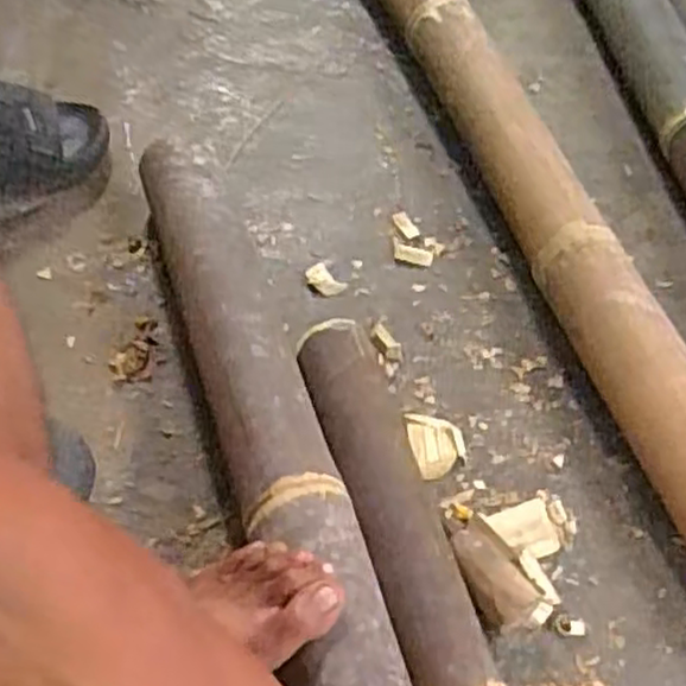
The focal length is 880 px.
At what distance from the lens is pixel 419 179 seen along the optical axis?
0.987 metres

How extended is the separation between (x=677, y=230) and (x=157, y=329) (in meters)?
0.551

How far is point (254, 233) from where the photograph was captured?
0.922 m

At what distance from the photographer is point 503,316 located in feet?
2.859

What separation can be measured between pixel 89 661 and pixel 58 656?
1.3 centimetres

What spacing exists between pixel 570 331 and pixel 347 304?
216mm

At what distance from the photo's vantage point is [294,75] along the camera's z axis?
3.615 feet

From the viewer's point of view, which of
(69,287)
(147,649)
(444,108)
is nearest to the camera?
(147,649)

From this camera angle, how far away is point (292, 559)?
0.582m

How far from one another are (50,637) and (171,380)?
18.79 inches

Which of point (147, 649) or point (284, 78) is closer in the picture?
point (147, 649)

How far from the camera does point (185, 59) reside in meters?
1.100

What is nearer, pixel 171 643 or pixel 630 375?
pixel 171 643

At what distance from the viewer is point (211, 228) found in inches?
32.50

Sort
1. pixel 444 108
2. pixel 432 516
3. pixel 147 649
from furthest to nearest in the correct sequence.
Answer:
pixel 444 108 → pixel 432 516 → pixel 147 649

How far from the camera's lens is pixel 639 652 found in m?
0.652

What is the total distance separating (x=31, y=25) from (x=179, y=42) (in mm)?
171

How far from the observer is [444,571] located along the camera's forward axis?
24.38 inches

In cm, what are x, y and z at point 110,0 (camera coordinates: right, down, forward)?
(-28.6, -42.1, 116.4)

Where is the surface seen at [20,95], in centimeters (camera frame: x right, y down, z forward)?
(-31.2, -23.8, 91.0)

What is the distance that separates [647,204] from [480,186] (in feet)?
0.600

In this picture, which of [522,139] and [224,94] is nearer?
[522,139]

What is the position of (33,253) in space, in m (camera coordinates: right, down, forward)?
(-0.293, -0.082, 0.872)
